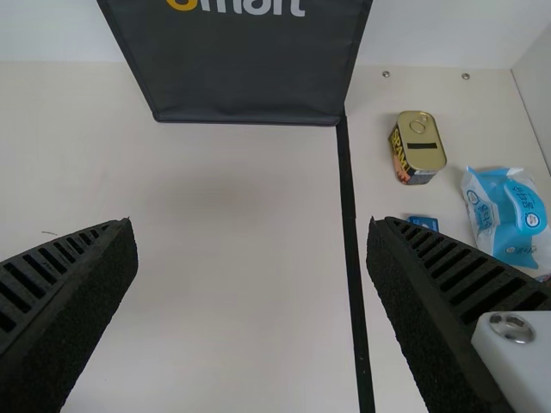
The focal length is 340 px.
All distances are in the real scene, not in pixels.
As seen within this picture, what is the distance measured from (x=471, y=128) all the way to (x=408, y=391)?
0.407m

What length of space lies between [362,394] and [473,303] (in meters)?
0.368

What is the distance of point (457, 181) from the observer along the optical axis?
500mm

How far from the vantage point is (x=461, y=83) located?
0.580 meters

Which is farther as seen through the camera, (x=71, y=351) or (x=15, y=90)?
(x=15, y=90)

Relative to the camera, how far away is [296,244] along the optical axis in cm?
45.3

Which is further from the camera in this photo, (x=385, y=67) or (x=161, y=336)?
(x=385, y=67)

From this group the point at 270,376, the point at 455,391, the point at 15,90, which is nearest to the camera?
the point at 455,391

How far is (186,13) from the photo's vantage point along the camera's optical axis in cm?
37.5

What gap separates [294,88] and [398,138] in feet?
0.541

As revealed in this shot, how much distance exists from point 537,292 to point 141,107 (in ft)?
1.879

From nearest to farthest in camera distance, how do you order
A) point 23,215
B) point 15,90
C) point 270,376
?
point 270,376 < point 23,215 < point 15,90

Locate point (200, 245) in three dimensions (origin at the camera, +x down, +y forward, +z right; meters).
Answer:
(0.053, 0.449, -0.101)

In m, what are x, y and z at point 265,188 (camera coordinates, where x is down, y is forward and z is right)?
(-0.026, 0.487, -0.015)

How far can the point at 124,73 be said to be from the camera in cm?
57.3

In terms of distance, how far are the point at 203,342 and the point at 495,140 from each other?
526 millimetres

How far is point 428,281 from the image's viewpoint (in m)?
0.080

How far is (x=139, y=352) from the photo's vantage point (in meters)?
0.394

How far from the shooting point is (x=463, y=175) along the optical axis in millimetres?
503

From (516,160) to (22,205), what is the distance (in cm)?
73.0

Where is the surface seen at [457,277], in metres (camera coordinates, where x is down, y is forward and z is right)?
(0.017, 0.081, 0.044)

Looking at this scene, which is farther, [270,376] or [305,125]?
[305,125]

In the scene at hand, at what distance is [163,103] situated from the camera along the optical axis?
19.80 inches
